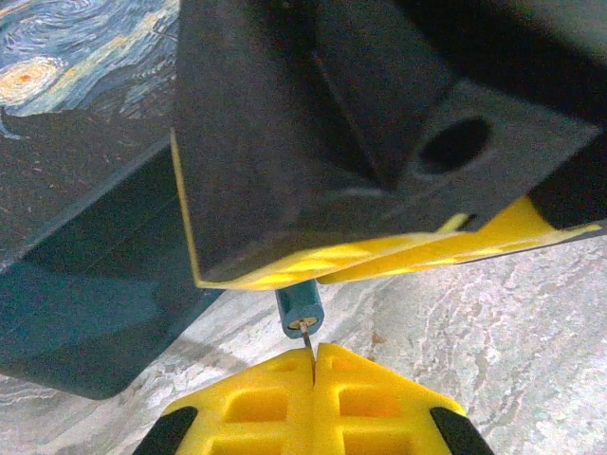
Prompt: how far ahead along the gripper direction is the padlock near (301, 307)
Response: 0.5 inches

